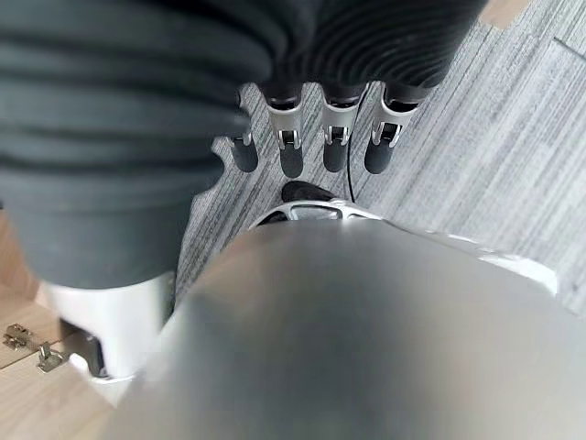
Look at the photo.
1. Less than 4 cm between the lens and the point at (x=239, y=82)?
no
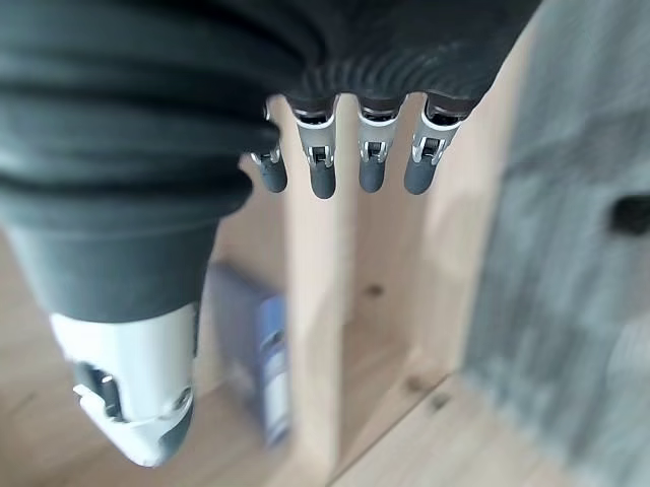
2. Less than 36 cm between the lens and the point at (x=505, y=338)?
no
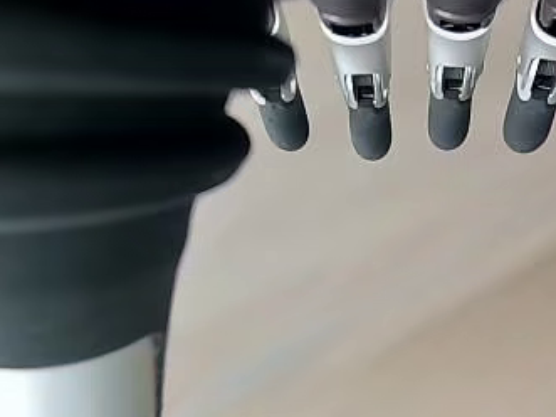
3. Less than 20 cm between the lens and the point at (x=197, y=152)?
yes
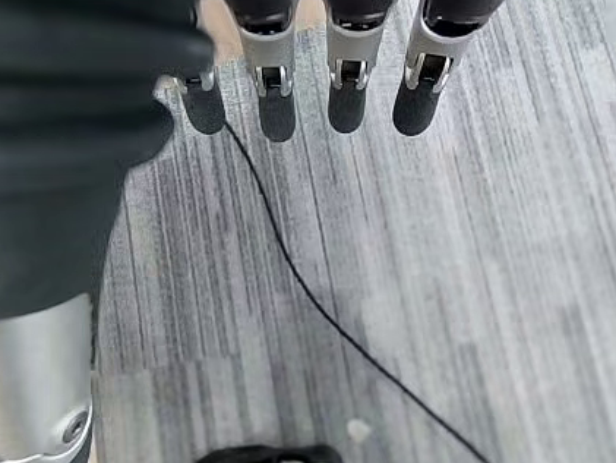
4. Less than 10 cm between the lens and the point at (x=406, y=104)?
no
